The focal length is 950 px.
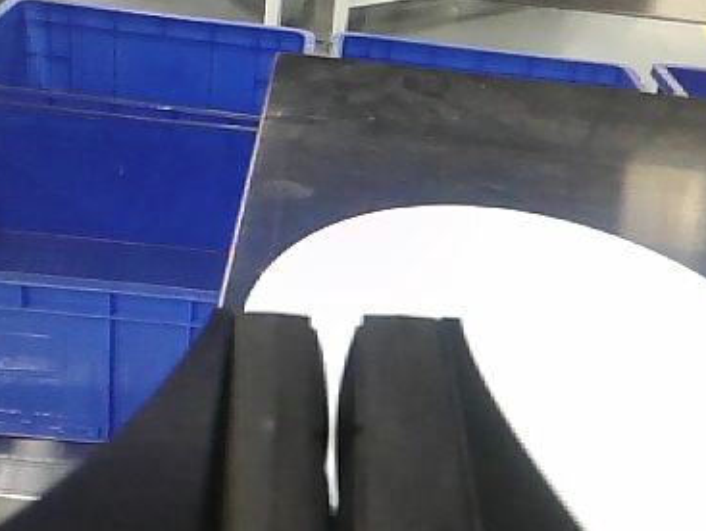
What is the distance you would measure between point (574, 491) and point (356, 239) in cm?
12.0

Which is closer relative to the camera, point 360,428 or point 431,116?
point 360,428

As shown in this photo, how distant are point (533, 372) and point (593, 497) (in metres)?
0.06

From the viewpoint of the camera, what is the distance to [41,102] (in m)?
1.07

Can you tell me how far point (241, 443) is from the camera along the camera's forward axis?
93 mm

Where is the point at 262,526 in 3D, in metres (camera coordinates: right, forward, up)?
(-0.008, 0.085, -0.022)

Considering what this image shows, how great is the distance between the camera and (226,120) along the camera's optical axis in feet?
3.47

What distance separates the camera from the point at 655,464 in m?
0.31

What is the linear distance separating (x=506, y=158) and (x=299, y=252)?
17.1cm

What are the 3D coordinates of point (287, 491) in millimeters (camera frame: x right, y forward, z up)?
(-6, 89, -20)

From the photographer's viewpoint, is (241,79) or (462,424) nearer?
(462,424)

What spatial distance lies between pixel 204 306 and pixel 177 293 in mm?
24

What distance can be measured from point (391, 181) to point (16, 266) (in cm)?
73.8

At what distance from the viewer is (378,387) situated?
0.316 feet

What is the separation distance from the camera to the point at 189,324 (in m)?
0.77

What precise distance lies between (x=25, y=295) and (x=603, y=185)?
1.598 feet

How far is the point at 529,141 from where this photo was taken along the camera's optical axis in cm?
49.0

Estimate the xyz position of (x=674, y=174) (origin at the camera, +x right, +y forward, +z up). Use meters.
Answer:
(0.158, 0.477, 0.046)

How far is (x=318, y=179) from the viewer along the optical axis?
43.3cm

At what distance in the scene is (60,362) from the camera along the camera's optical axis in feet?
2.63

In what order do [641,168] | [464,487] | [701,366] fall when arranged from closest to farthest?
[464,487] → [701,366] → [641,168]

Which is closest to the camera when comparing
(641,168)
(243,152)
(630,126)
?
(641,168)

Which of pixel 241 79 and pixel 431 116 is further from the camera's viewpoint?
pixel 241 79
